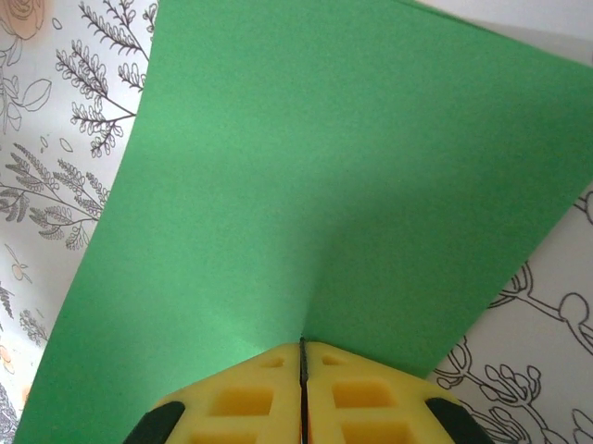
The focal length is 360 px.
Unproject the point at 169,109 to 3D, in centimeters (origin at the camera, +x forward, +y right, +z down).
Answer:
(9.5, -3.4, -3.0)

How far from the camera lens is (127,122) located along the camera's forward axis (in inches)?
4.11

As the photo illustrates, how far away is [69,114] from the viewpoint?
0.116 m

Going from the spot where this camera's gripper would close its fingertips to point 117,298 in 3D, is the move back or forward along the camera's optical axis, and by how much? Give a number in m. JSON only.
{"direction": "forward", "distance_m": 0.032}

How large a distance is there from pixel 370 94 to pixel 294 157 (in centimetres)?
2.1

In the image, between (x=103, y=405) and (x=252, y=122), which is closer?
(x=252, y=122)

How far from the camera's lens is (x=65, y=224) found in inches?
5.27

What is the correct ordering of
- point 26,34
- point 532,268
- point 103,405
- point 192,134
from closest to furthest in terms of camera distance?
point 532,268, point 192,134, point 26,34, point 103,405

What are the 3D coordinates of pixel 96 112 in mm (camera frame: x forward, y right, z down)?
(110, -62, -34)

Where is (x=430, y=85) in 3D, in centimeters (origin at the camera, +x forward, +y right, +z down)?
(6.4, 2.3, -2.4)

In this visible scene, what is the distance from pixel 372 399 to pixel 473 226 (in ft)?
0.128

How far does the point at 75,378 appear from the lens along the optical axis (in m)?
0.151

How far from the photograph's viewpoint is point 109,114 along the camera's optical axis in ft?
0.351

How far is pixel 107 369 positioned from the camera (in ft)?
0.453

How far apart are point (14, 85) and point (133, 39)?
6.6 cm

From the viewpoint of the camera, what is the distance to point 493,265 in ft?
0.217

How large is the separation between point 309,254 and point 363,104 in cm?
3.5

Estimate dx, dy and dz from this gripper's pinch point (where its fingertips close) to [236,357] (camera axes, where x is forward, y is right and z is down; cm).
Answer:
(1.1, -1.9, 0.4)

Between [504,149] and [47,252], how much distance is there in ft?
0.536

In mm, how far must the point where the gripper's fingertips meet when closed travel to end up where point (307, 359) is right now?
15

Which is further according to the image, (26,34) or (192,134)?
(26,34)

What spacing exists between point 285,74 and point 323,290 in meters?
0.049

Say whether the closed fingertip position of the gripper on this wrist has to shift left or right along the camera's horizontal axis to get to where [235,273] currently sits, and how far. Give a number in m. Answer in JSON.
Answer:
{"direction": "left", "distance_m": 0.018}

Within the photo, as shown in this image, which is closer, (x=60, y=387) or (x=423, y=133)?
(x=423, y=133)

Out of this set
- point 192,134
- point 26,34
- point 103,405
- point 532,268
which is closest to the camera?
point 532,268

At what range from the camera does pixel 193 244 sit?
10.3 cm

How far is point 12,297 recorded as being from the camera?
0.567 ft
